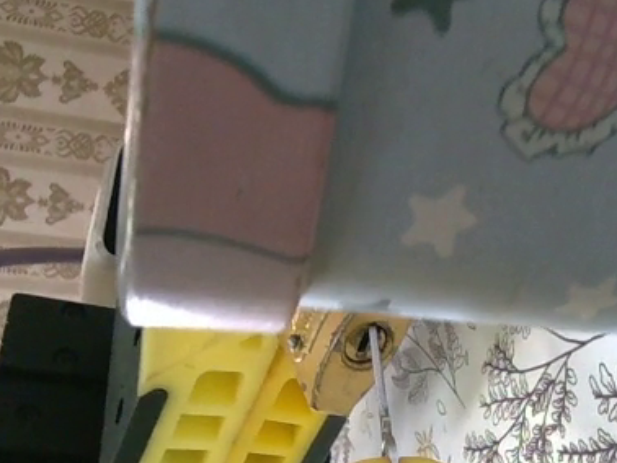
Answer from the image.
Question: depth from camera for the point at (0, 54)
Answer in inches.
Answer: 29.9

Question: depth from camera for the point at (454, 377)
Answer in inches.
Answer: 6.4

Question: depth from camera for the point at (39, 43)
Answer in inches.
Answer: 30.1

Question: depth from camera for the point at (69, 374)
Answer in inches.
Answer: 7.1

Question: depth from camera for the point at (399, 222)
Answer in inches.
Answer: 2.4

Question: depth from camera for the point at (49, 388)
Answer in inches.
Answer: 7.1

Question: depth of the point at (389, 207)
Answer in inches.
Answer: 2.4

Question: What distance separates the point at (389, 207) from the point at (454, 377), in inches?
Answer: 4.5

